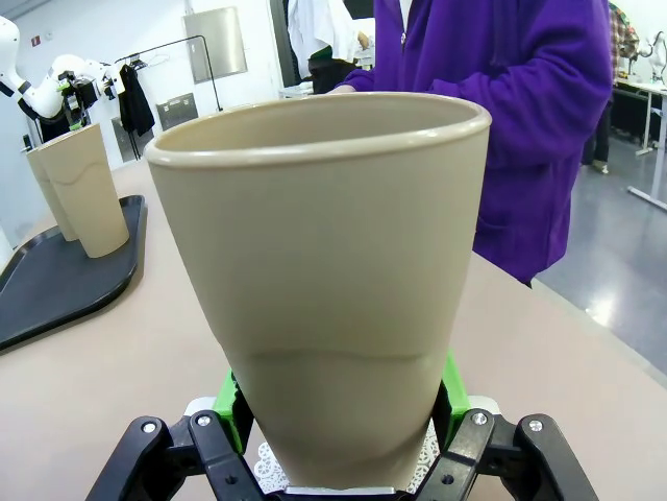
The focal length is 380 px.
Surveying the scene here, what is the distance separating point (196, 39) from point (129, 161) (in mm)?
1487

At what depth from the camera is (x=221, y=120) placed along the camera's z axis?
0.100 metres

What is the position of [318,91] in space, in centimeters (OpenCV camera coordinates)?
(-12.8, -104.7, 218.5)

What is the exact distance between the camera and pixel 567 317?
0.228 metres

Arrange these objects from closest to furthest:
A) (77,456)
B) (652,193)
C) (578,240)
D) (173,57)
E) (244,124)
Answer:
1. (244,124)
2. (77,456)
3. (578,240)
4. (652,193)
5. (173,57)

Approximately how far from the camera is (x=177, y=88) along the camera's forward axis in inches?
137.58

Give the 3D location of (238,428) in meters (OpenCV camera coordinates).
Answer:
(-0.030, 0.050, 0.103)

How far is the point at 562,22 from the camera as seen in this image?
317 millimetres

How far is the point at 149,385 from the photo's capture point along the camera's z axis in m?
0.230

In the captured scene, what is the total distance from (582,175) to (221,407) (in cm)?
341.1

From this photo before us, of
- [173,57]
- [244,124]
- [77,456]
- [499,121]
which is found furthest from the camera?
[173,57]

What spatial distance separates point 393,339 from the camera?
0.077m

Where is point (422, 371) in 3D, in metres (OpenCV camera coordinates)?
(0.021, 0.027, 0.089)

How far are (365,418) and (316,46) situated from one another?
2.333 meters

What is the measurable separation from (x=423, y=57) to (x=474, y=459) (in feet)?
1.674

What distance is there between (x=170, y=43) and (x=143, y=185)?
3.601 meters

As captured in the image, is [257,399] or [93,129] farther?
[93,129]

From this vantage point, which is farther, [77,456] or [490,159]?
[490,159]

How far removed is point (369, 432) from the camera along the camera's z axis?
9.5cm

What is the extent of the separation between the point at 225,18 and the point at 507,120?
4117 millimetres

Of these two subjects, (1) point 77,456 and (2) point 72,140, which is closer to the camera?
(1) point 77,456

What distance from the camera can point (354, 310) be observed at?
0.069m

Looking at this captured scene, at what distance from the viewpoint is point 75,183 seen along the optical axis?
0.357m
